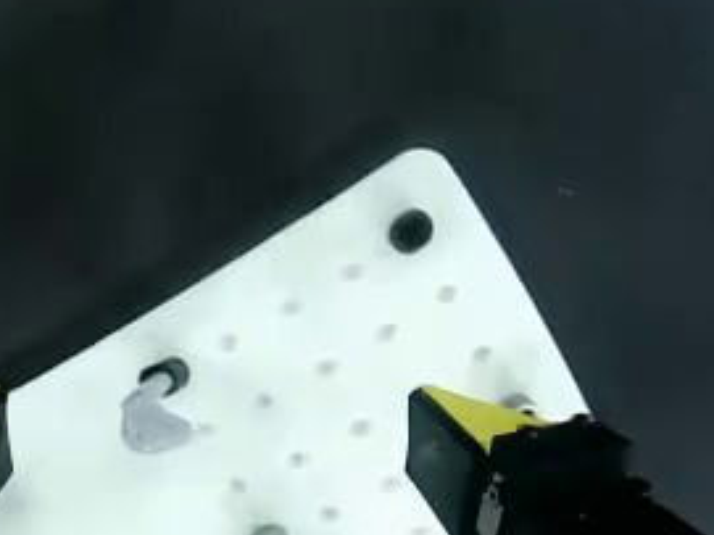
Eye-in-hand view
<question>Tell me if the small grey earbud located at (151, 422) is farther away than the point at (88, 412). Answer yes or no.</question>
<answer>no</answer>
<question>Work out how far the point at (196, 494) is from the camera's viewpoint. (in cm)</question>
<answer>15.7 cm</answer>
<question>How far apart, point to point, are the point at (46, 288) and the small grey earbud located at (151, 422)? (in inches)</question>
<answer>2.9 in</answer>
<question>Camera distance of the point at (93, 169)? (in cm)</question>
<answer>16.7 cm</answer>
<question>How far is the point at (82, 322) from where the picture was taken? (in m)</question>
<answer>0.166 m</answer>
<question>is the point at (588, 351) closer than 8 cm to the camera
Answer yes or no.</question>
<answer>no</answer>
